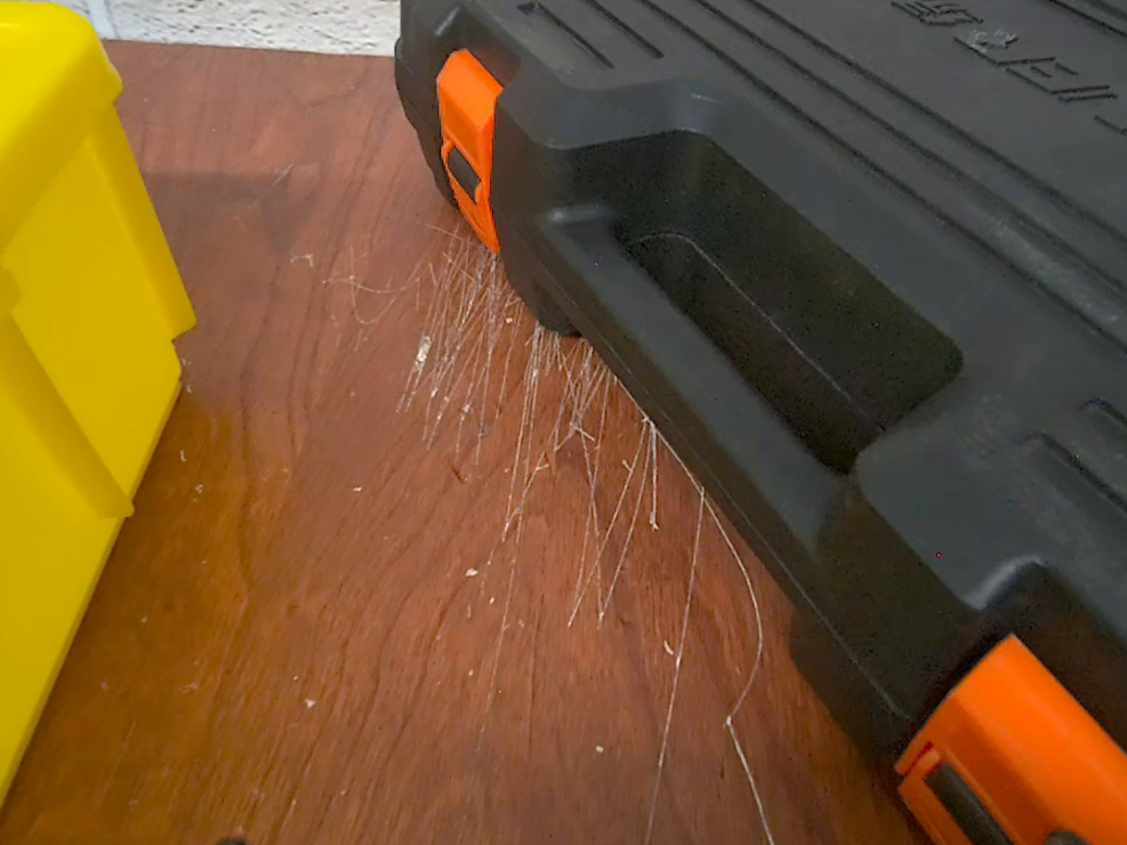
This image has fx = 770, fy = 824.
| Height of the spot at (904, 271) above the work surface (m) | 0.074 |
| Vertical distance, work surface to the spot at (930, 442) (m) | 0.076 |
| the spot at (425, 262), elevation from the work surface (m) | 0.000 |
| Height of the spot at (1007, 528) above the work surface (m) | 0.077 |
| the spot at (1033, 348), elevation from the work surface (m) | 0.078 |
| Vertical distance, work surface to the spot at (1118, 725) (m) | 0.069 |
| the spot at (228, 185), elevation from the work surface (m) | 0.000 |
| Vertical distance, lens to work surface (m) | 0.178 |
